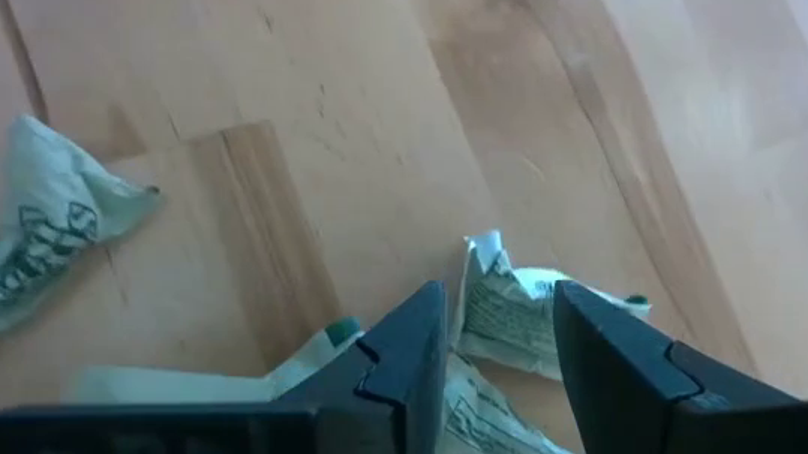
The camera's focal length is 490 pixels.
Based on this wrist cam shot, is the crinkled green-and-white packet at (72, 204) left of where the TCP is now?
Yes

